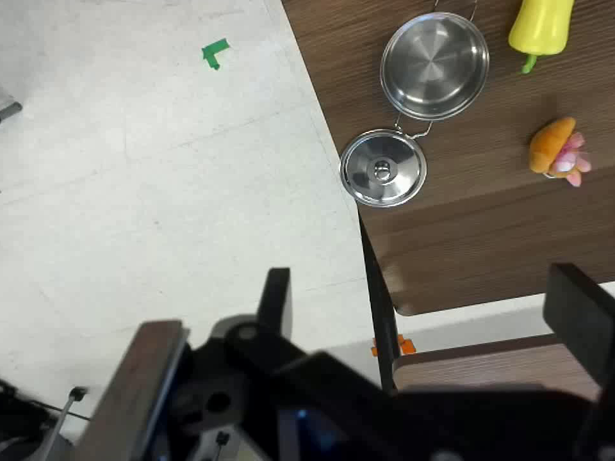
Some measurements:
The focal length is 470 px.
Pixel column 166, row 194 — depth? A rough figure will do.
5ft.

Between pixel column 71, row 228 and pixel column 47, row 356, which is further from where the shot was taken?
Pixel column 47, row 356.

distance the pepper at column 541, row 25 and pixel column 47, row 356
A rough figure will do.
8ft.

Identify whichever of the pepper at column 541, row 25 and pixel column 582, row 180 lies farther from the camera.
Pixel column 582, row 180.

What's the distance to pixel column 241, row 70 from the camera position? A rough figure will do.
4ft.

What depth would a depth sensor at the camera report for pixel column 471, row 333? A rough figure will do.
6ft.

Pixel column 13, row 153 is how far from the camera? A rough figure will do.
5ft.

